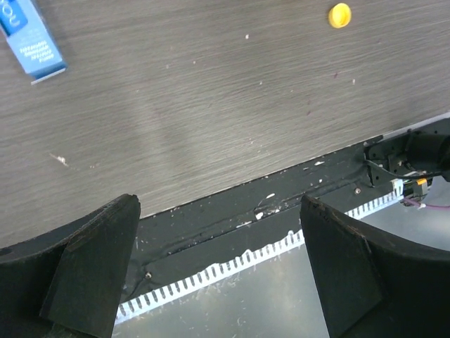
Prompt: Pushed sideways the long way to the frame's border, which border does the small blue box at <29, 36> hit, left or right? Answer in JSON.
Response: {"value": "right"}

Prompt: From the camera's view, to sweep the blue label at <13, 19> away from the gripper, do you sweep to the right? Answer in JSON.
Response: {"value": "no"}

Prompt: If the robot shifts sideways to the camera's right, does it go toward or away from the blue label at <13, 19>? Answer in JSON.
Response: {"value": "away from"}

